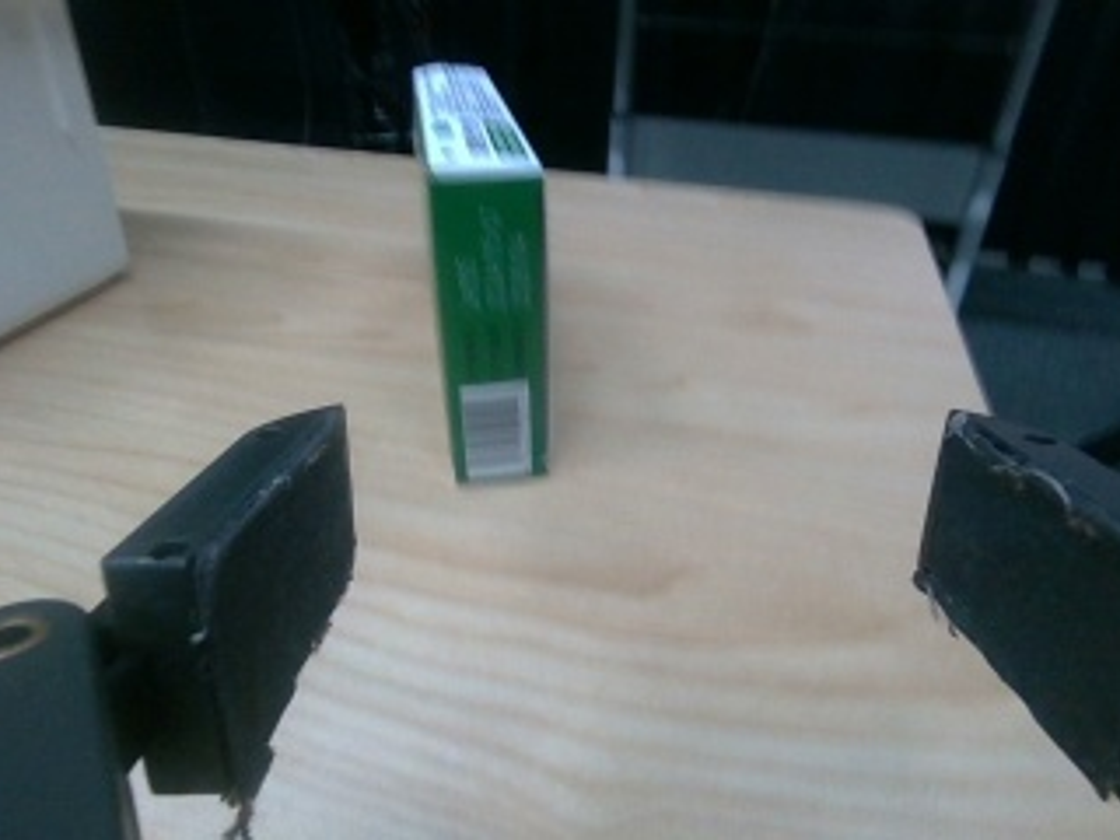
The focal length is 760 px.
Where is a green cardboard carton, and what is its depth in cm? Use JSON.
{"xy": [488, 278], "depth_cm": 19.1}
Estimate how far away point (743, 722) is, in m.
0.162
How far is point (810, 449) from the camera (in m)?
0.248
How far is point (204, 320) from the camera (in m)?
0.311
